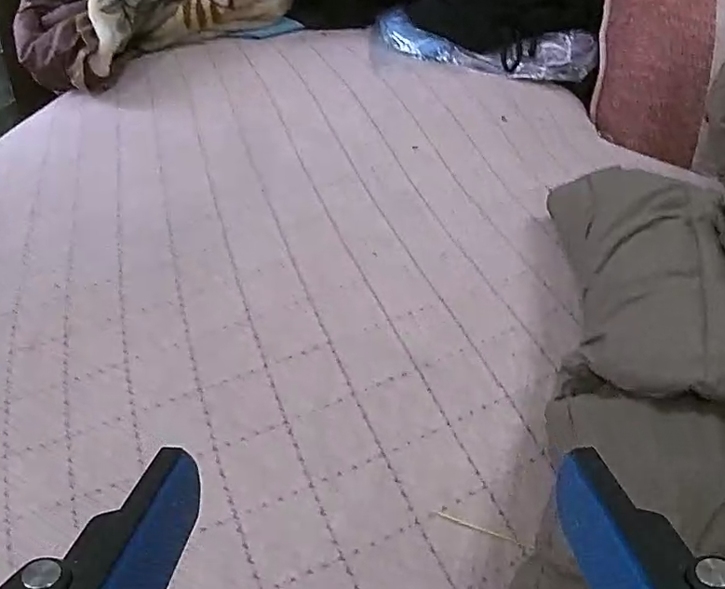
camera-to-spot at pixel (421, 237) distance (centimetres) = 35.6
the spot at pixel (649, 482) camera depth (centimetres) = 18.3
depth reading for the spot at pixel (14, 435) (centimetres) = 23.2
Euclidean distance the spot at pixel (336, 92) to the spot at pixel (421, 237) (centimetres) = 20.7
the spot at pixel (649, 482) → the spot at pixel (490, 263) length (centimetres) = 18.1
camera-to-spot at pixel (490, 263) distance (centimetres) = 33.9
